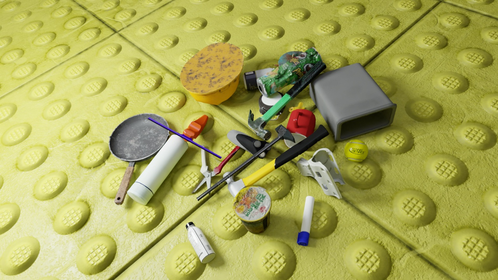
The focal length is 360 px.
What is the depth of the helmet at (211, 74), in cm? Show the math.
Edge pixels: (180, 73), (240, 72)
Actual size parallel to the image plane ≈ 21.0 cm
Size in pixels = √((240 − 180)² + (73 − 72)²) = 60 px
Depth = focal length × actual size / size in pixels = 360 × 21.0 / 60 = 126.0 cm
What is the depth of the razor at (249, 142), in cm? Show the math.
Edge pixels: (227, 132), (267, 152)
Actual size parallel to the image plane ≈ 13.8 cm
Size in pixels = √((267 − 227)² + (152 − 132)²) = 45 px
Depth = focal length × actual size / size in pixels = 360 × 13.8 / 45 = 110.4 cm
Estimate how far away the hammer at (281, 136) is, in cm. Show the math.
Edge pixels: (197, 197), (293, 137)
Actual size parallel to the image plane ≈ 32.2 cm
Size in pixels = √((293 − 197)² + (197 − 137)²) = 113 px
Depth = focal length × actual size / size in pixels = 360 × 32.2 / 113 = 102.6 cm
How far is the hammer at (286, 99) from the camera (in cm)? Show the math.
Edge pixels: (320, 61), (259, 137)
Actual size parallel to the image plane ≈ 30.8 cm
Size in pixels = √((320 − 259)² + (137 − 61)²) = 97 px
Depth = focal length × actual size / size in pixels = 360 × 30.8 / 97 = 114.3 cm
